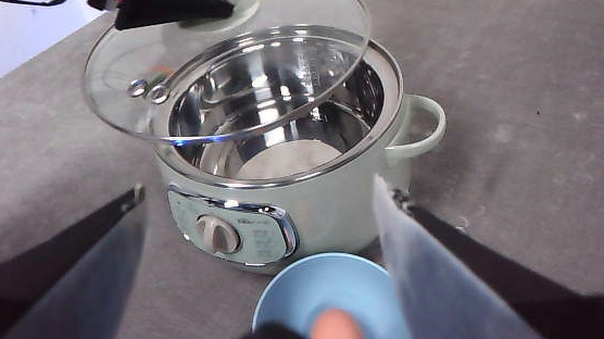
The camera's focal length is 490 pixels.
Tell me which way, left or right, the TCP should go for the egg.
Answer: right
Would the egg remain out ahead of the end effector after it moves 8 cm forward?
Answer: yes
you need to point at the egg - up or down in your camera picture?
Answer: down
